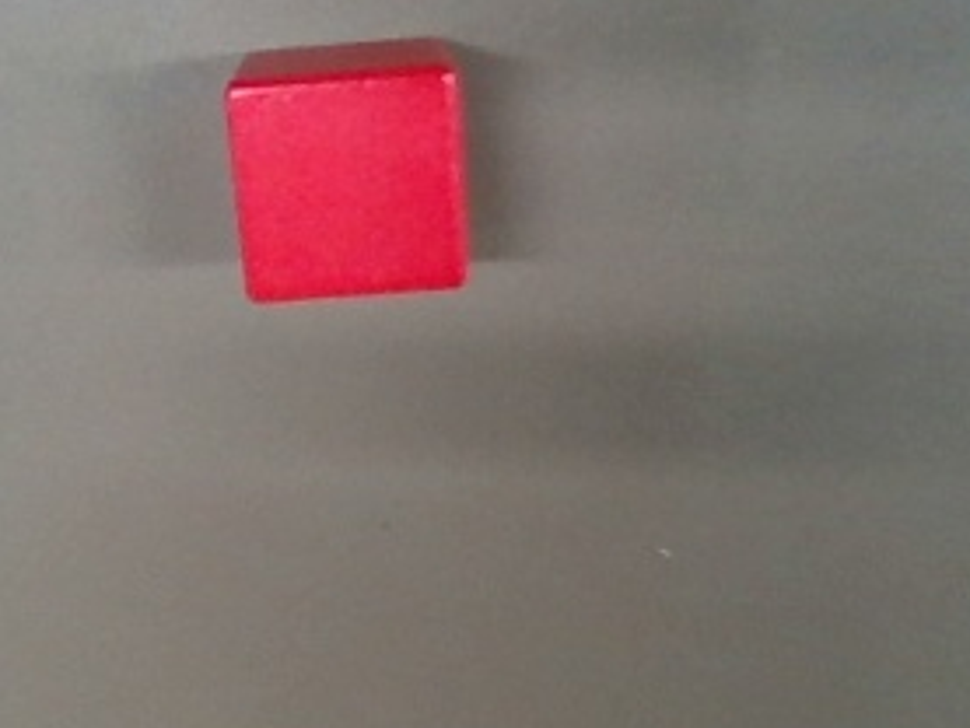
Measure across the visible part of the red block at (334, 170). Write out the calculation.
Physical span ≈ 4.9 cm
Endpoints: (238, 178), (465, 161)
Apparent span = √((465 - 238)² + (178 - 161)²) = 228 px
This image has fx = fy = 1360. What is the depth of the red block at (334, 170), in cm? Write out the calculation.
Distance from the camera = focal length · physical span / apparent span = 1360 · 4.9 / 228 = 29.2 cm
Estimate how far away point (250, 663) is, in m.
0.394
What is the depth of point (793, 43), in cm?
32.7
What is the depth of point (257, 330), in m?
0.358
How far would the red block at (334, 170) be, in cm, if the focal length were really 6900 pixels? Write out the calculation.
Distance from the camera = focal length · physical span / apparent span = 6900 · 4.9 / 228 = 148.3 cm
